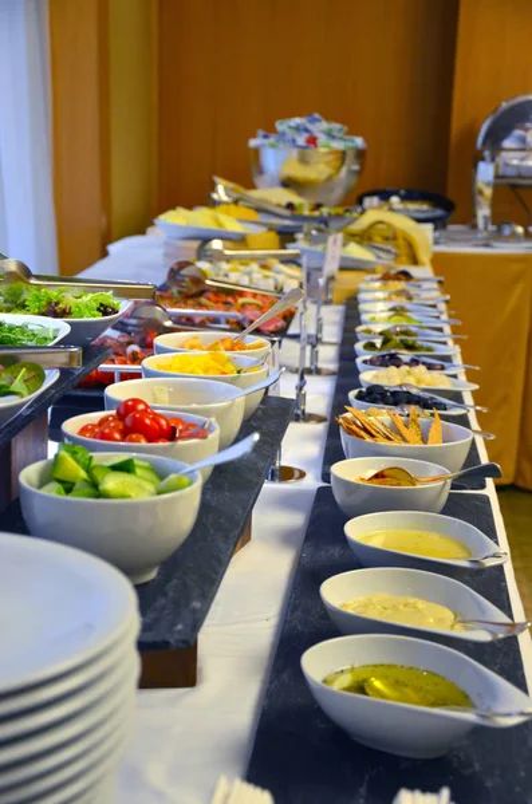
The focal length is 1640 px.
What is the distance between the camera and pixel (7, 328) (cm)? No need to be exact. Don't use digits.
one hundred ninety-four centimetres
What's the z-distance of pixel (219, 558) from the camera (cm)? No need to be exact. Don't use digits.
one hundred sixty-two centimetres
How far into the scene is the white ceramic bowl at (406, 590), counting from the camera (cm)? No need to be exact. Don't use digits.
one hundred sixty-four centimetres
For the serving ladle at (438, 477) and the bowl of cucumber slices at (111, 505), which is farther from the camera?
the serving ladle
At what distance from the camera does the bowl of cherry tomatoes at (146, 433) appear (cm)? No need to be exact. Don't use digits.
one hundred sixty-seven centimetres
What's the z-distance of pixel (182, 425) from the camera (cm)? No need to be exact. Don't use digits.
one hundred seventy-three centimetres
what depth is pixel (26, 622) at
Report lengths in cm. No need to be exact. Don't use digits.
one hundred thirty centimetres
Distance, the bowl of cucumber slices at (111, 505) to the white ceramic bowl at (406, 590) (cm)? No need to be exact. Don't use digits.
thirty-four centimetres
